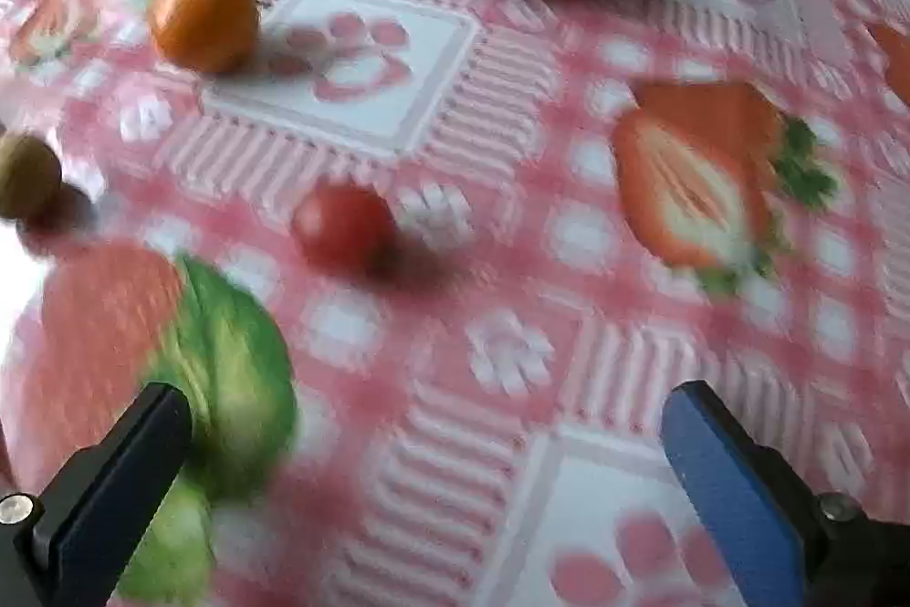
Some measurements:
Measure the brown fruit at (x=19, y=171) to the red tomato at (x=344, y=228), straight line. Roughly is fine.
about 10 cm

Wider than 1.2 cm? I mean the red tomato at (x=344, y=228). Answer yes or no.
yes

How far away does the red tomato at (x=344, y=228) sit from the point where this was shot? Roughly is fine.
about 12 cm

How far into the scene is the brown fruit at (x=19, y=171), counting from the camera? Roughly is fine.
about 13 cm

